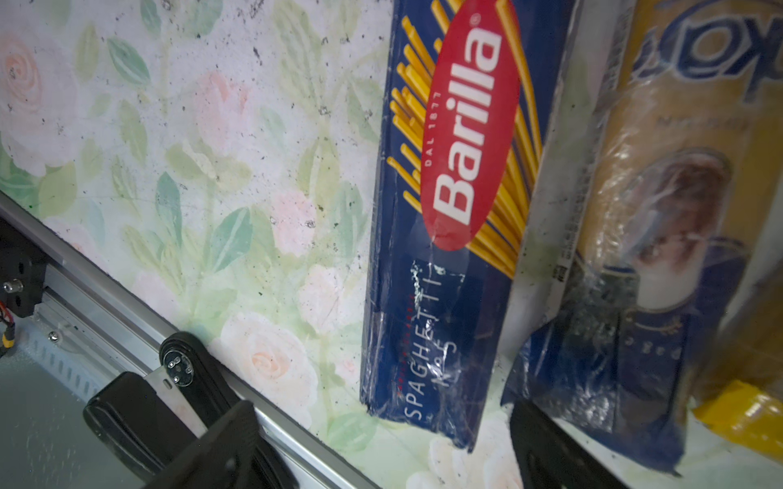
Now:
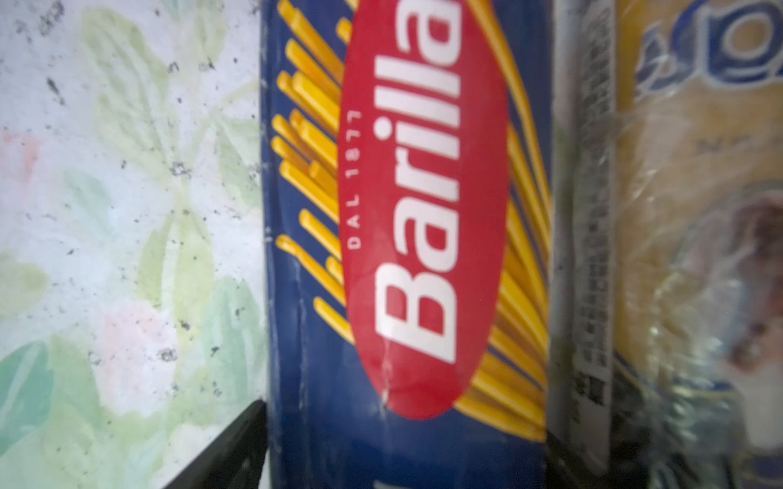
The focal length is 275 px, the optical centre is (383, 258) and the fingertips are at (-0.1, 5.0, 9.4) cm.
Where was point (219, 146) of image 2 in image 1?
[348, 96]
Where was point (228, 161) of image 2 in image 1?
[353, 107]
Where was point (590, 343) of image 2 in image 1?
[565, 246]
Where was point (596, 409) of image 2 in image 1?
[559, 285]
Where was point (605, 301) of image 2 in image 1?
[579, 219]
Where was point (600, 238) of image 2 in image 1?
[586, 178]
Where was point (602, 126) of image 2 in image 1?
[605, 99]
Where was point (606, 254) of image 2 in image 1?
[587, 188]
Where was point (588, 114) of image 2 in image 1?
[602, 87]
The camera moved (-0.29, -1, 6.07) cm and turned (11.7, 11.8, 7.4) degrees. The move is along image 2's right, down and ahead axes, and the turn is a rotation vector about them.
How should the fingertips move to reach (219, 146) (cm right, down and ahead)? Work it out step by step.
In image 1: (348, 96)
Lens distortion: small
Corrected for the turn = (348, 96) rotated by (-11.7, -11.8, -7.4) degrees = (277, 167)
Disparity in x = 277 - 219 = 58 px
Pixels from centre = 277 - 383 = -106 px
Depth = (focal length * move right - pixels from centre * move ahead) / disparity = (275 * (-0.29) - (-106) * 6.07) / 58 = (-79.75 - (-643.42)) / 58 = 563.67 / 58 = 9.7 cm
Right of the camera ≈ -5.8 cm
Down from the camera ≈ -3.7 cm
Offset = (right, down, depth) - fingertips = (-5.8, -3.7, 9.7) - (-0.1, 5.0, 9.4) = (-5.7, -8.7, 0.3) cm
Between the fingers? no
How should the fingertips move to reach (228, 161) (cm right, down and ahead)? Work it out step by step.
In image 1: (353, 107)
Lens distortion: small
Corrected for the turn = (353, 107) rotated by (-11.7, -11.8, -7.4) degrees = (283, 176)
Disparity in x = 283 - 228 = 55 px
Pixels from centre = 283 - 383 = -100 px
Depth = (focal length * move right - pixels from centre * move ahead) / disparity = (275 * (-0.29) - (-100) * 6.07) / 55 = (-79.75 - (-607)) / 55 = 527.25 / 55 = 9.6 cm
Right of the camera ≈ -5.4 cm
Down from the camera ≈ -3.2 cm
Offset = (right, down, depth) - fingertips = (-5.4, -3.2, 9.6) - (-0.1, 5.0, 9.4) = (-5.3, -8.2, 0.2) cm
Between the fingers? no
